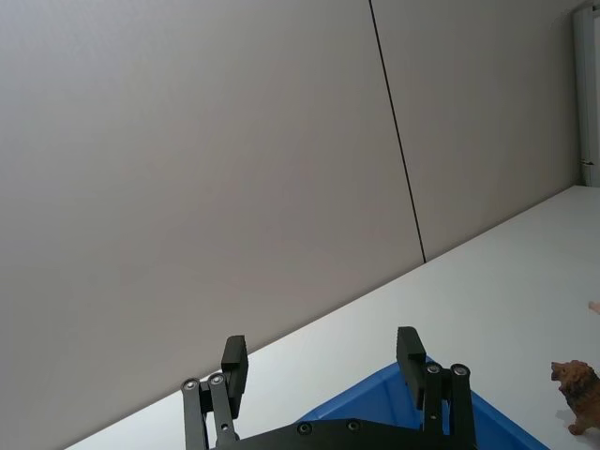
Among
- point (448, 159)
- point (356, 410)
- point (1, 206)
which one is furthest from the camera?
point (448, 159)

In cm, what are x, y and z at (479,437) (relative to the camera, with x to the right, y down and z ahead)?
(15.1, 18.5, 31.1)

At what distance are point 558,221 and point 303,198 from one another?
1.616ft

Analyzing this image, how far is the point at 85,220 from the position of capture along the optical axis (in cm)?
46.4

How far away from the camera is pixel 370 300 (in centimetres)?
61.4

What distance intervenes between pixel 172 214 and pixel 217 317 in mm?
169

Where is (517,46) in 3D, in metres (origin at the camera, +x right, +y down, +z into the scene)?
(0.401, -0.323, 0.682)

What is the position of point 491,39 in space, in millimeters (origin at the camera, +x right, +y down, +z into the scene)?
(341, -323, 657)

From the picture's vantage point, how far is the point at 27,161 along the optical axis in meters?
0.43

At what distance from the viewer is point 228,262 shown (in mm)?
546

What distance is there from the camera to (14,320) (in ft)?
1.48

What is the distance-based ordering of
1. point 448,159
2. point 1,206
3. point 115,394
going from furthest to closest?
point 448,159 > point 115,394 > point 1,206

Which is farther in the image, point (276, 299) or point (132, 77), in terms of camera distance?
point (276, 299)

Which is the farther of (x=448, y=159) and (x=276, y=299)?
(x=448, y=159)

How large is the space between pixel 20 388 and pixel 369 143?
0.59 meters

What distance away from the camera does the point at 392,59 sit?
23.25 inches

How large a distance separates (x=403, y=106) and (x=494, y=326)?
365 millimetres

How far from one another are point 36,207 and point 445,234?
0.65 metres

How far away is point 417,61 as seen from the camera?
1.998 ft

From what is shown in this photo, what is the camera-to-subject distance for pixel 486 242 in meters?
0.69

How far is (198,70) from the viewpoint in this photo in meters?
0.49

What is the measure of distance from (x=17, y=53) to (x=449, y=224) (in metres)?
0.69

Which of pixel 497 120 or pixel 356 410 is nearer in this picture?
pixel 356 410
